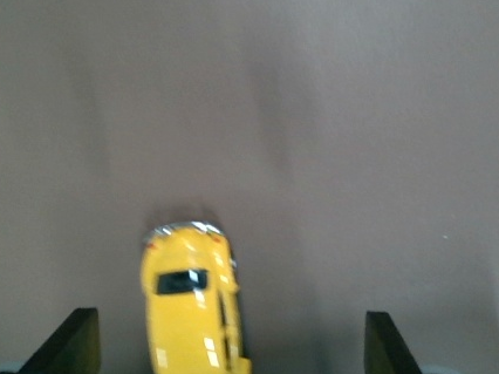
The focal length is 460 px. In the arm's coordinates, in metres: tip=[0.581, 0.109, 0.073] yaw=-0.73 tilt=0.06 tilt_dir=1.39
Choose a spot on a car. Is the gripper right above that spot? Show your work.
Car: pixel (196, 344)
Spot straight below the gripper: (249, 258)
Offset right in the image ≈ -0.024 m
Offset up in the image ≈ -0.032 m
Image right, in the arm's axes = (cos(yaw), sin(yaw)) = (cos(-0.73), sin(-0.73)) = (0.745, -0.667)
Image up, in the arm's axes = (-sin(yaw), cos(yaw)) = (0.667, 0.745)
Move = offset right × image right + offset up × image up = -0.024 × (0.745, -0.667) + (-0.032) × (0.667, 0.745) = (-0.039, -0.008) m
New position = tip + move = (0.581, 0.109) + (-0.039, -0.008) = (0.542, 0.101) m
Length of the move = √((-0.039)² + (-0.008)²) = 0.040 m
Lined up (within 0.02 m)? 0.040 ≥ 0.02, so no
